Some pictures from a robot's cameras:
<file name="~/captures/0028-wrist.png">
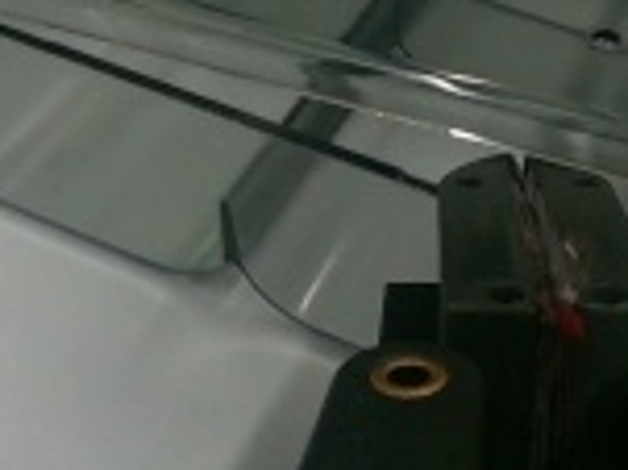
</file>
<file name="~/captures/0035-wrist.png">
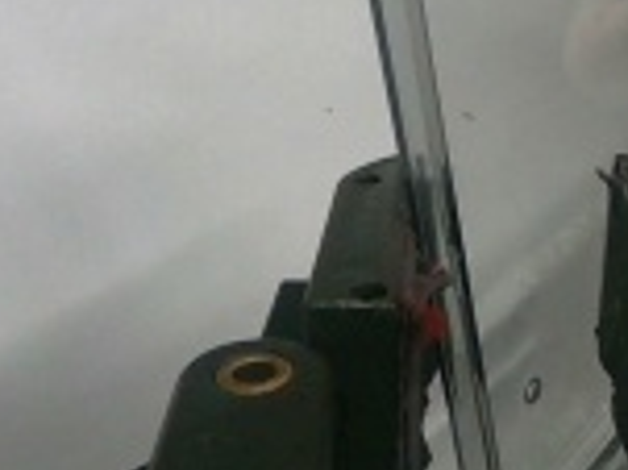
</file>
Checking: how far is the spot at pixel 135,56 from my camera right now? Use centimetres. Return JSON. {"result_cm": 18.7}
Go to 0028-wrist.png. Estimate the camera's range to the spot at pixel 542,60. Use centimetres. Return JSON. {"result_cm": 18.1}
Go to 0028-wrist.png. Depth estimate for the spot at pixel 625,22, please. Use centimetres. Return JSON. {"result_cm": 19.5}
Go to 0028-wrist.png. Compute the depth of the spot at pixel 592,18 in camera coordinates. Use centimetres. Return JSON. {"result_cm": 19.6}
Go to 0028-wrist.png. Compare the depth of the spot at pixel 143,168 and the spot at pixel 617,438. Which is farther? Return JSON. {"result": "spot at pixel 143,168"}
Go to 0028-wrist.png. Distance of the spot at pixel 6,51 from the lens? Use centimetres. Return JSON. {"result_cm": 12.9}
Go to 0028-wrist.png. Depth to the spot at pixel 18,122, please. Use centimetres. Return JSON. {"result_cm": 14.3}
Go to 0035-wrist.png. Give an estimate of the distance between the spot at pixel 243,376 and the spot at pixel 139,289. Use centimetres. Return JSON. {"result_cm": 8.9}
